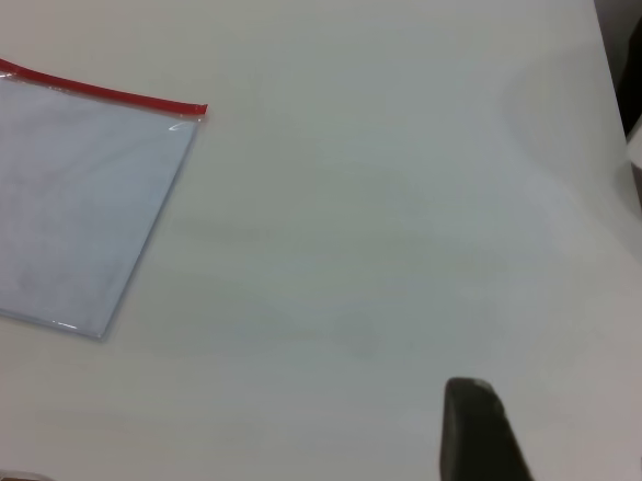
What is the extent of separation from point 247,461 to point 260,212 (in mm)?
205

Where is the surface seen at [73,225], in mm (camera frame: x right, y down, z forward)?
(-199, -12, 538)

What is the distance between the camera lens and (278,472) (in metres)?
0.45

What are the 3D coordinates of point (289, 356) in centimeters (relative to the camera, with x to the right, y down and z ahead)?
(-2.3, 8.6, 49.3)

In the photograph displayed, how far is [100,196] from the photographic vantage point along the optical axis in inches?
21.84

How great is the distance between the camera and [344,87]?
0.64 meters

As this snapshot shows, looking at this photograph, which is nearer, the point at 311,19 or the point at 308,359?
the point at 308,359

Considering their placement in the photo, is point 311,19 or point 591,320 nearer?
point 591,320

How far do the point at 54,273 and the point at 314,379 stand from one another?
217 millimetres

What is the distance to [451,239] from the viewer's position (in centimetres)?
56.0

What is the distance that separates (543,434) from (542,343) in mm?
71

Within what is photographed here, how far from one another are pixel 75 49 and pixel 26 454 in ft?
1.26

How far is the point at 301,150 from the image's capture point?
1.963 feet

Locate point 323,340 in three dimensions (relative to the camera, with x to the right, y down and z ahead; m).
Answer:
(0.002, 0.075, 0.502)

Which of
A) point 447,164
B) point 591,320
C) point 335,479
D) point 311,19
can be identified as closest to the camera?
point 335,479

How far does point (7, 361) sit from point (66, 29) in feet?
1.13

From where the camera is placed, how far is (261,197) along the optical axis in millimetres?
567

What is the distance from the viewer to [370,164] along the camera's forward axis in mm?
595

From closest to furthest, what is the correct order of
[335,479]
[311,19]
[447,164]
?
[335,479] < [447,164] < [311,19]

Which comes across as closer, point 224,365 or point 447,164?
point 224,365

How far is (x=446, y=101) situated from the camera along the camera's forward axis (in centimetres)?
64.3

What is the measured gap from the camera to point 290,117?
0.62m

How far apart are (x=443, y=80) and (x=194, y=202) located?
0.28 m
